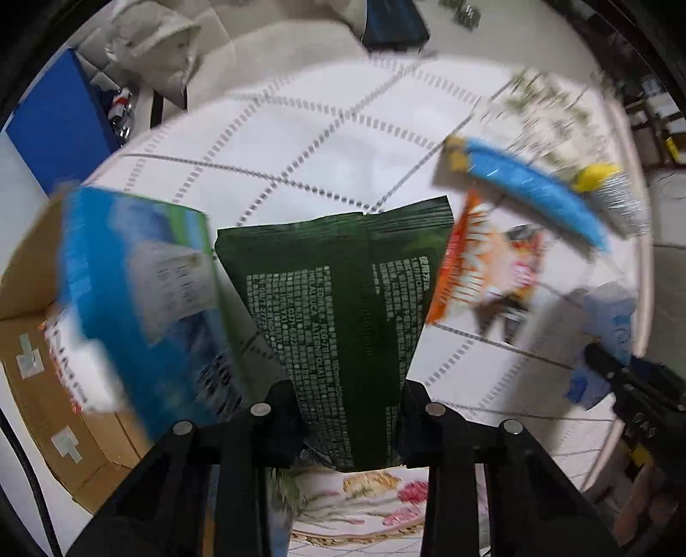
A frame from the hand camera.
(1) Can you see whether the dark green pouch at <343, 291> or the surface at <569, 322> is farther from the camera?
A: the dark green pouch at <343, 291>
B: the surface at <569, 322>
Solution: B
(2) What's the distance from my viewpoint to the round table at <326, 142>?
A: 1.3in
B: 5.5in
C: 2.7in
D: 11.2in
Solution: B
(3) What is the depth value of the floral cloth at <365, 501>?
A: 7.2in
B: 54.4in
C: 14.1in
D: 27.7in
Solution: A
